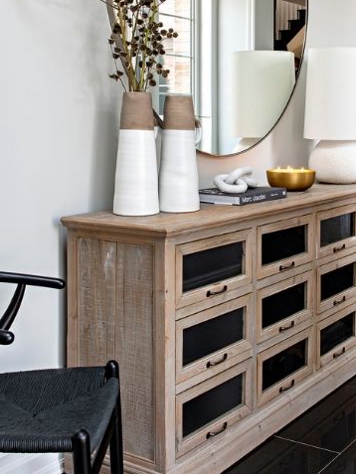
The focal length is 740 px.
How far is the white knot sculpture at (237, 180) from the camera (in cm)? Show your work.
Edge pixels: (214, 185), (253, 172)
Actual size ≈ 15.3 cm
Size in the image = sqrt((253 - 214)^2 + (185 - 172)^2) = 41 px
Depth = focal length * actual size / size in the image = 740 * 15.3 / 41 = 276.1 cm
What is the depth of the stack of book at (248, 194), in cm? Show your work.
Edge pixels: (199, 198), (286, 193)
Actual size ≈ 31.3 cm
Size in the image = sqrt((286 - 199)^2 + (198 - 193)^2) = 87 px
Depth = focal length * actual size / size in the image = 740 * 31.3 / 87 = 266.2 cm
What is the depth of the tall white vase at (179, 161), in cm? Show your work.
Edge pixels: (179, 94), (179, 212)
Actual size ≈ 38.9 cm
Size in the image = 212 - 94 = 118 px
Depth = focal length * actual size / size in the image = 740 * 38.9 / 118 = 243.9 cm
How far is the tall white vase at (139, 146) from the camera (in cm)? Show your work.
Edge pixels: (135, 92), (135, 216)
Actual size ≈ 39.0 cm
Size in the image = 216 - 92 = 124 px
Depth = focal length * actual size / size in the image = 740 * 39.0 / 124 = 232.7 cm
